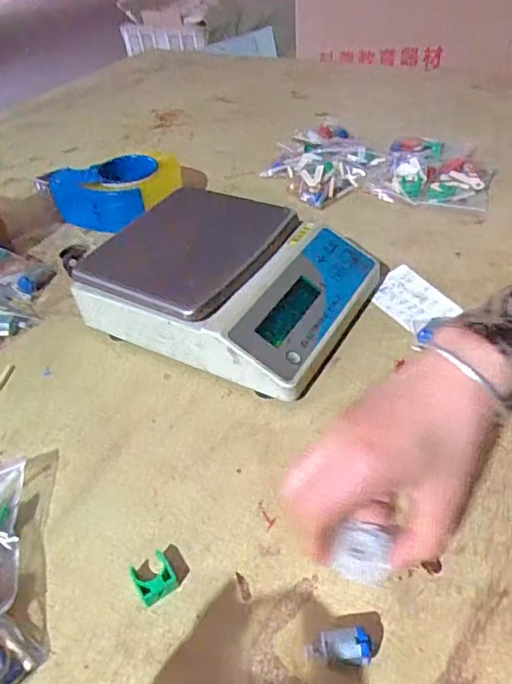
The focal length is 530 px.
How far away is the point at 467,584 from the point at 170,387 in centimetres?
27.5

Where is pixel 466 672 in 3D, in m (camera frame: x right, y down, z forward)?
(0.113, 0.178, 0.286)

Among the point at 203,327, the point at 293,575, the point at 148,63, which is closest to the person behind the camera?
the point at 293,575

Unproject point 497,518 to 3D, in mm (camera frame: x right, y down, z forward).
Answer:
(158, 115, 348)

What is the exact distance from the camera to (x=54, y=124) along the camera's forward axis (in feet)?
3.154

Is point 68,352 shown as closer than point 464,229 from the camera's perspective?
Yes

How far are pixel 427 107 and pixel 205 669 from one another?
0.958 meters

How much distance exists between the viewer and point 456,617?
307 millimetres

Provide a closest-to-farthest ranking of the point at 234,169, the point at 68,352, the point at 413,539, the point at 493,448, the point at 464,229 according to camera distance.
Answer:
the point at 413,539
the point at 493,448
the point at 68,352
the point at 464,229
the point at 234,169

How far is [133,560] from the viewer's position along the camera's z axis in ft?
1.162

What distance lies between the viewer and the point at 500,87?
0.882 metres

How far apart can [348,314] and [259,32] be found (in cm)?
238.5

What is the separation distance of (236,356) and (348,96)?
804 millimetres

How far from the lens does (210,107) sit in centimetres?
101.3

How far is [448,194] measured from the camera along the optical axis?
658mm

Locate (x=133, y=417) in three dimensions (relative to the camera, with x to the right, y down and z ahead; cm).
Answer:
(-10.4, 6.5, 45.3)

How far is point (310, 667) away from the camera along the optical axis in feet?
0.969

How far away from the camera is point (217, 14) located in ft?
7.953

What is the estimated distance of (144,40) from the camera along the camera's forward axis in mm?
2364

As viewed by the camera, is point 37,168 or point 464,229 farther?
point 37,168

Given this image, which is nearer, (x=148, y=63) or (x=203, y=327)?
(x=203, y=327)

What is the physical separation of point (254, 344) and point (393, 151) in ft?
1.466

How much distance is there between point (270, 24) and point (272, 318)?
7.803 feet
